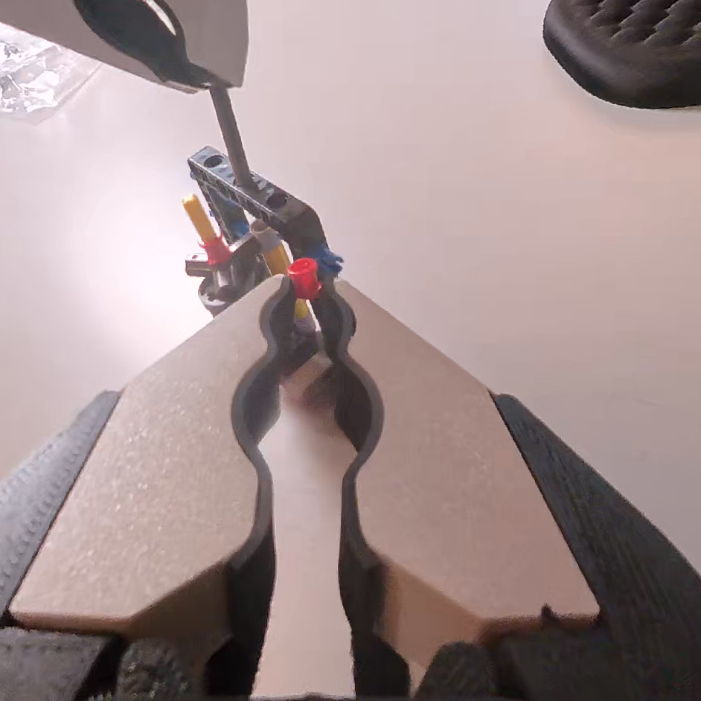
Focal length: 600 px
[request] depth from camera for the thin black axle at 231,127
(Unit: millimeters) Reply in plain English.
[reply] Along the camera's viewing axis, the thin black axle at 231,127 is 157 mm out.
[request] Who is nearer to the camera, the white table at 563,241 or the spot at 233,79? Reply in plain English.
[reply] From the camera's viewpoint, the closer of the white table at 563,241 and the spot at 233,79 is the spot at 233,79.
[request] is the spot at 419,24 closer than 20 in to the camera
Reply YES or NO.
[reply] YES.
